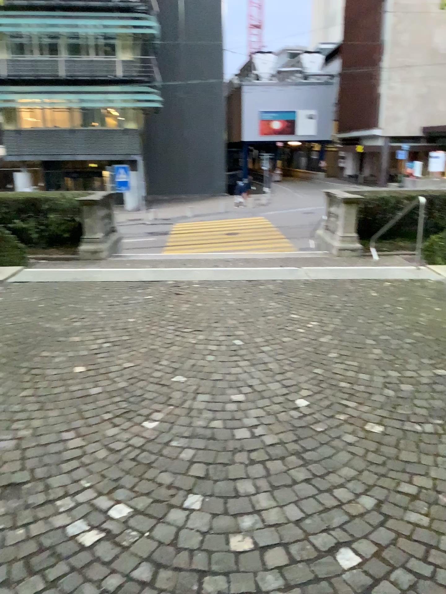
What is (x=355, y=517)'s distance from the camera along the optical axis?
2.10 metres

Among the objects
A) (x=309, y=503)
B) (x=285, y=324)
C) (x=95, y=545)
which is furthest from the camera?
(x=285, y=324)

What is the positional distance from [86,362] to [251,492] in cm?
192

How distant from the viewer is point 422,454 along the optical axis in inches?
100.0

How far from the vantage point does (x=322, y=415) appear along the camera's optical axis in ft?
9.66

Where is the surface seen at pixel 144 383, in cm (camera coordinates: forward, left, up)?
(338, 53, -63)

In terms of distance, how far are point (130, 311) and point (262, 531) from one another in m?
3.21

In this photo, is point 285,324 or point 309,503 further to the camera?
point 285,324

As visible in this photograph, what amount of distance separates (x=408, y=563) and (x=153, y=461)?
4.07 feet

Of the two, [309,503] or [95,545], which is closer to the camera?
[95,545]

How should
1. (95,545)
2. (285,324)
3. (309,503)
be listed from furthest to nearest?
(285,324), (309,503), (95,545)

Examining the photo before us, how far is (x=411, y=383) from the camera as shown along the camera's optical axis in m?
3.35

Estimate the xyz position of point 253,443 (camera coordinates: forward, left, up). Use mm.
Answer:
(2666, -168, -826)

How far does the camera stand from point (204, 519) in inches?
82.6

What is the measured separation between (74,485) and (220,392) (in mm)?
1177

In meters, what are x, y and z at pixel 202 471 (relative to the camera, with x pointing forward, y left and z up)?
(2.43, 0.10, -0.89)

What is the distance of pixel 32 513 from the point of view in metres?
2.14

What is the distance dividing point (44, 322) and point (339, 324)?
2.75 meters

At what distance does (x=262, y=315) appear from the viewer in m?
4.80

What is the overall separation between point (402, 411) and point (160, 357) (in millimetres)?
1785

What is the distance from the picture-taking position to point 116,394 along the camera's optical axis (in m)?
3.22

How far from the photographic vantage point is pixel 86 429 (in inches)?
111
